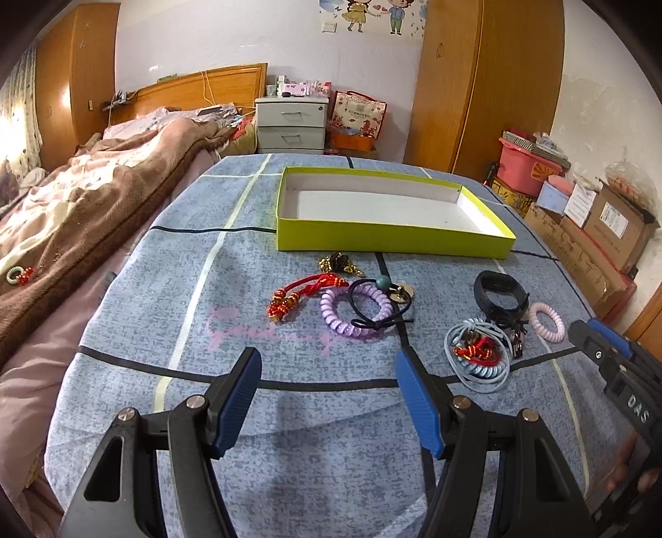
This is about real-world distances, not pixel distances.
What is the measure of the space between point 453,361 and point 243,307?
15.5 cm

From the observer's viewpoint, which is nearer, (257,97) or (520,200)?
(520,200)

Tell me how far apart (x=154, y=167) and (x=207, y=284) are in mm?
673

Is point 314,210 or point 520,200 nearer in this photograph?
point 314,210

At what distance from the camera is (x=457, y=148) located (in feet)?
3.106

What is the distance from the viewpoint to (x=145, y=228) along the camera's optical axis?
0.462m

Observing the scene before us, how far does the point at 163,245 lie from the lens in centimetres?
21.7

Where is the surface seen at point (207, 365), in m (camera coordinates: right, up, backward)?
(-0.076, -0.051, -0.144)

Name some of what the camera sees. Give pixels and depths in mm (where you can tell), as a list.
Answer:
- small gold trinket (339,263): 212 mm
- black hair tie (382,308)
- bed (206,289): 188 mm
- red cord bracelet (306,291)
- yellow-green tray (393,239): 232 mm
- pale blue coil (490,372): 147 mm

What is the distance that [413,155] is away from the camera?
1483 mm

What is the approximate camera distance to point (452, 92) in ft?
2.837

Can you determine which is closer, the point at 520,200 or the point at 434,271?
the point at 434,271

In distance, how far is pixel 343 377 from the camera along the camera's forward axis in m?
0.147

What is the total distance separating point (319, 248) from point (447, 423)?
0.189 m

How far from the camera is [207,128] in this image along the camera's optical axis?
1.037m

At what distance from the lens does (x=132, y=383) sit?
0.121 metres

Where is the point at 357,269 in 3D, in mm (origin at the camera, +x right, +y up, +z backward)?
(26, 13, -220)

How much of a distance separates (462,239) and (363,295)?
5.11 inches
